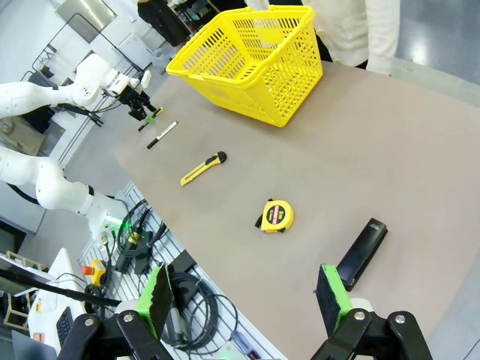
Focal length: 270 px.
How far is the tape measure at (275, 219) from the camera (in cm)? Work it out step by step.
Real size ≈ 6.4 cm
Edges: (269, 232), (285, 201)
Apparent size = √((285 − 269)² + (232 − 201)²) = 35 px
Depth = focal length × real size ÷ apparent size = 270 × 6.4 ÷ 35 = 49.4 cm
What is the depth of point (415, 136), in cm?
44.0
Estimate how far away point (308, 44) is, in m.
0.525
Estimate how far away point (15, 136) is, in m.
2.978
